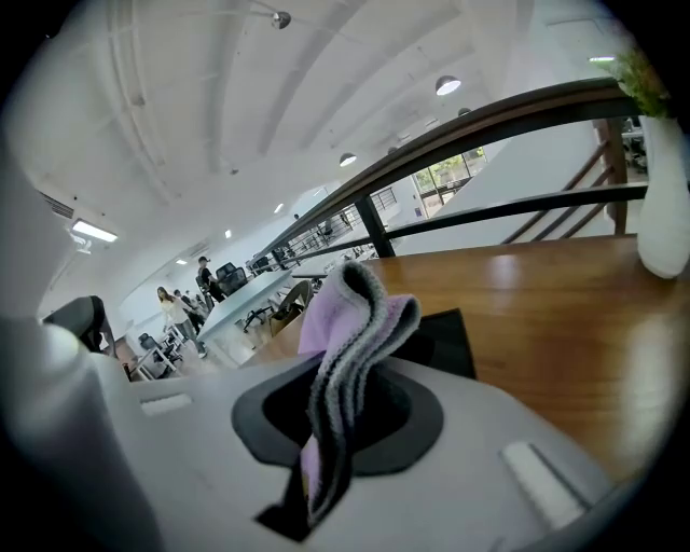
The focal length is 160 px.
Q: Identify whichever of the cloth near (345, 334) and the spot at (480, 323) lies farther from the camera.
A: the spot at (480, 323)
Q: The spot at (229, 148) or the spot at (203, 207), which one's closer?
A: the spot at (229, 148)
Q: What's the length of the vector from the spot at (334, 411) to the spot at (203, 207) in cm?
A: about 580cm
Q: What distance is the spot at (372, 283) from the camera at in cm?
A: about 9cm
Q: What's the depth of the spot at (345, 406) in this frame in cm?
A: about 7cm
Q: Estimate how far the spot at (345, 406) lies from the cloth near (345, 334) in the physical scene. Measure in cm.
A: about 4cm
